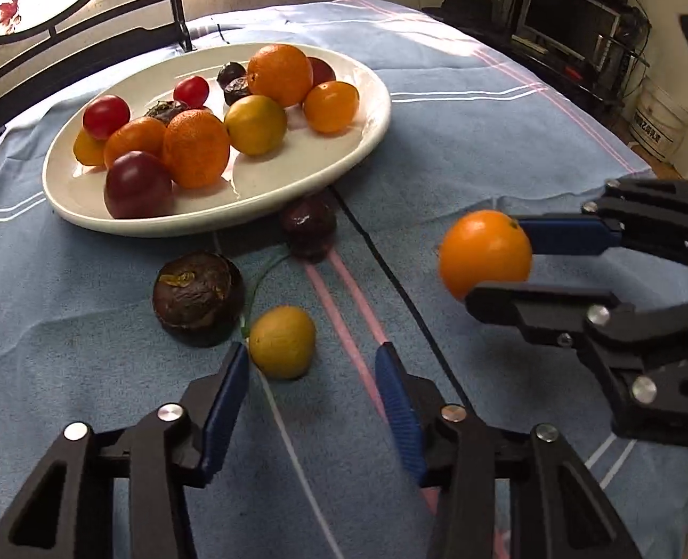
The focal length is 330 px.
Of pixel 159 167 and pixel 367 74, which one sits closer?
pixel 159 167

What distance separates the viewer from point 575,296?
0.272ft

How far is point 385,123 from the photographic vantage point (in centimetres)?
17.0

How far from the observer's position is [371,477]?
103mm

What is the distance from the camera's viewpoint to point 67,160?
6.31 inches

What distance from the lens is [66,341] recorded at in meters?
0.113

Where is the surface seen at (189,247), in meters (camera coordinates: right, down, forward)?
(-0.079, -0.016, 0.155)

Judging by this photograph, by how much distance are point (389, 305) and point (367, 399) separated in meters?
0.045

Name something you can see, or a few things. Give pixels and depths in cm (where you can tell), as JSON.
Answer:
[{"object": "dark brown fruit", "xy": [199, 291], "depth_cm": 11.6}, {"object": "small yellow fruit", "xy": [282, 342], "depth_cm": 11.1}, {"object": "white plate", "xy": [358, 144]}, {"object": "dark purple fruit", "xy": [309, 226], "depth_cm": 14.1}]

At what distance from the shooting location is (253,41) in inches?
13.83

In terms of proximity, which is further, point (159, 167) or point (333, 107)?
point (333, 107)

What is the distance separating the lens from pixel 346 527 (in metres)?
0.091

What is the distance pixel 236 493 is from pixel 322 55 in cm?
31.5

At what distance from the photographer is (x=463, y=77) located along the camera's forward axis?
0.311 meters

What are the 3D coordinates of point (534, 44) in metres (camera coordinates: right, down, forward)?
(0.695, -0.800, 0.778)

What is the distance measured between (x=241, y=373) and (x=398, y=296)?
7.9 cm

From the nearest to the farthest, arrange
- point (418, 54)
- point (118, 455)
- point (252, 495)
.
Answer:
point (118, 455), point (252, 495), point (418, 54)

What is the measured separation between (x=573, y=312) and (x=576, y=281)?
0.334 feet
